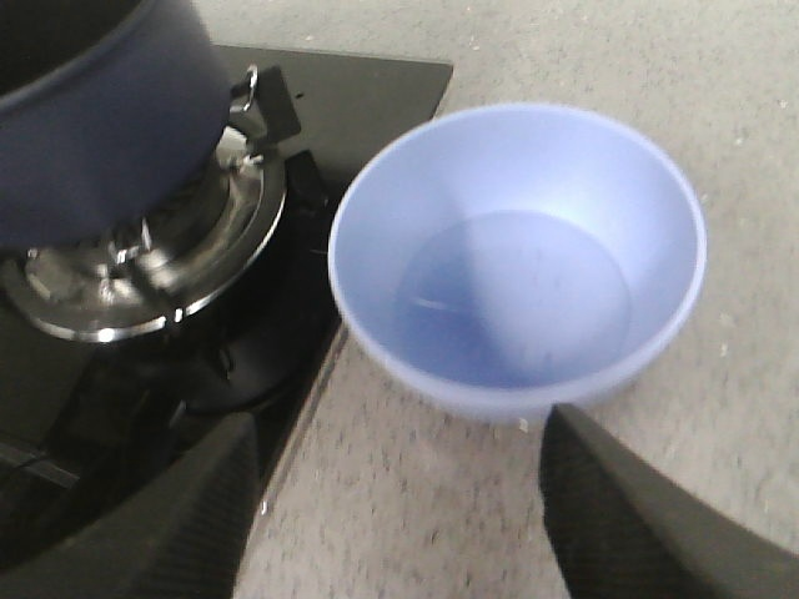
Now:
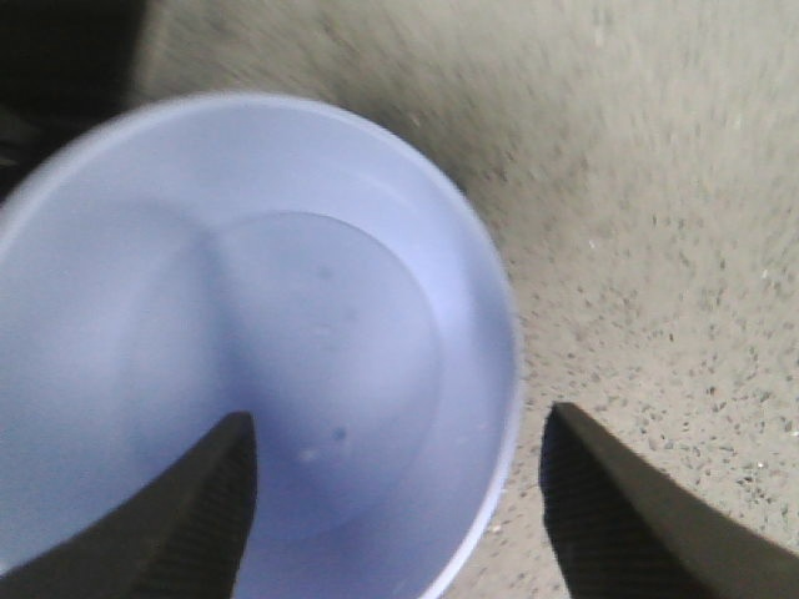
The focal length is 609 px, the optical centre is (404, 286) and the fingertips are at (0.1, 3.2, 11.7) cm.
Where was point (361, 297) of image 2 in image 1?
[566, 270]
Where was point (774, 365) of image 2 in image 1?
out of view
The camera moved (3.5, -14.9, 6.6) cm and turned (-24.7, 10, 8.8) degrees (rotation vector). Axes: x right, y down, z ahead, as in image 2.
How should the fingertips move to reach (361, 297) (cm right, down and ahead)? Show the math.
In image 1: (566, 270)
Lens distortion: small
Without the rotation = (566, 270) rotated by (24.7, -10, -8.8) degrees = (441, -28)
Shift in y = -28 − 297 = -325 px
Pixels from centre = -28 − 286 = -314 px
Depth = (focal length × move down − pixels from centre × move ahead) ÷ shift = (609 × (-14.9) − (-314) × 6.6) ÷ (-325) = (-9074.1 − (-2072.4)) ÷ (-325) = -7001.7 ÷ (-325) = 21.5 cm
Right of the camera = (x − centre x) × depth ÷ focal length = (361 − 404) × 21.5 ÷ 609 = -1.5 cm
Down from the camera = (y − centre y) × depth ÷ focal length = (297 − 286) × 21.5 ÷ 609 = 0.4 cm
From the fingertips = (right, down, depth) − fingertips = (-1.5, 0.4, 21.5) − (0.1, 3.2, 11.7) = (-1.6, -2.8, 9.8) cm
Would the fingertips close on that exact spot? no
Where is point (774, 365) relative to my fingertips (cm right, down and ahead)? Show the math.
In image 1: out of view, so can't triangulate
Depth ≈ 21.7 cm
Right of the camera ≈ 13.0 cm
Down from the camera ≈ 2.8 cm
From the fingertips = (right, down, depth) − fingertips = (13.0, 2.8, 21.7) − (0.1, 3.2, 11.7) = (12.9, -0.4, 10.0) cm
Would the fingertips close on that exact spot? no
